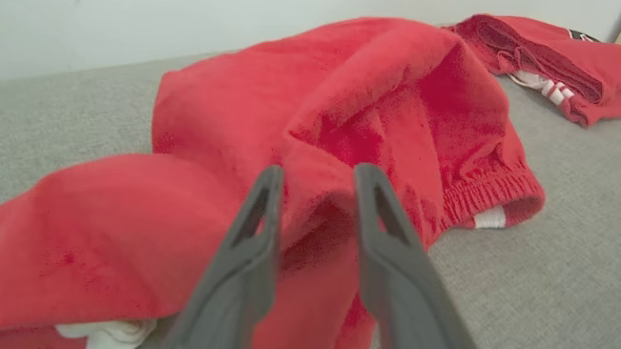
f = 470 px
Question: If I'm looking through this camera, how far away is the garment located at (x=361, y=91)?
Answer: 157 mm.

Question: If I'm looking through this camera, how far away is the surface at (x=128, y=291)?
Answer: 140 mm.

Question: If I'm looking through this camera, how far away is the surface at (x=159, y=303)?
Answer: 140 mm.

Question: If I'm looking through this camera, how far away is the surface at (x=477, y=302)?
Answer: 208 mm.

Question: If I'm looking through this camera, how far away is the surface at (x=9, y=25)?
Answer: 406 mm.

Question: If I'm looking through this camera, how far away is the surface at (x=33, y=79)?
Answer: 278 mm.

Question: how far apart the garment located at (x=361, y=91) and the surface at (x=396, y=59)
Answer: 23 mm.

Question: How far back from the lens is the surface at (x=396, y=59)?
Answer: 169 mm.

